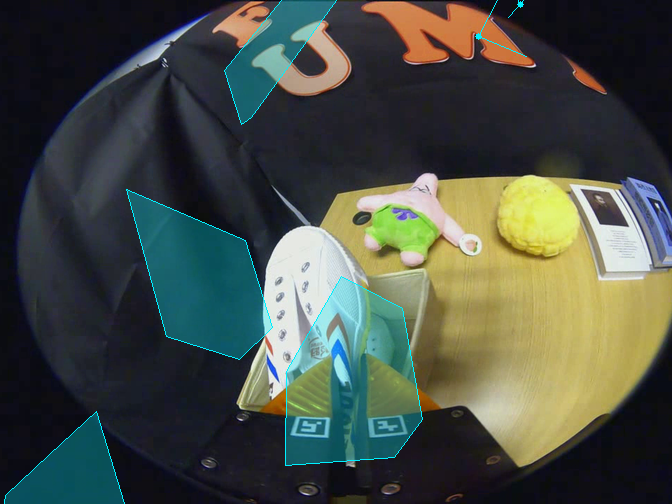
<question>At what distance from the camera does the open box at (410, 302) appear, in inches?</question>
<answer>12.0</answer>
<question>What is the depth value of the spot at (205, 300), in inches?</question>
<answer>28.9</answer>
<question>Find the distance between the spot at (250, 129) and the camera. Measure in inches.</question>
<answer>29.0</answer>
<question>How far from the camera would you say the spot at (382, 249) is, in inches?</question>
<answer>20.9</answer>
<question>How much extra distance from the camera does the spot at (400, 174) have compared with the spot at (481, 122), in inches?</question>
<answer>11.8</answer>
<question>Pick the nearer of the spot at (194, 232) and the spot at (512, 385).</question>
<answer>spot at (512, 385)</answer>
